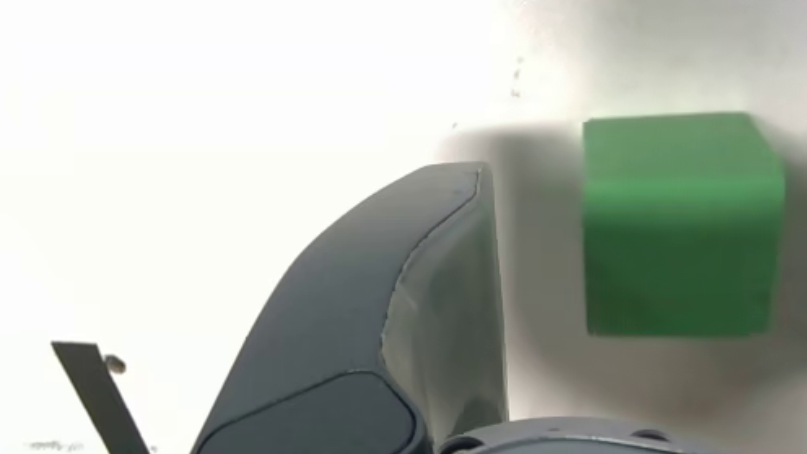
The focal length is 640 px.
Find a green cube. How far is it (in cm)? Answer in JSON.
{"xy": [682, 189], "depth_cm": 12.7}
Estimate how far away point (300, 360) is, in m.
0.078
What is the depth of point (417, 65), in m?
0.163
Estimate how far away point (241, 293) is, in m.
0.210
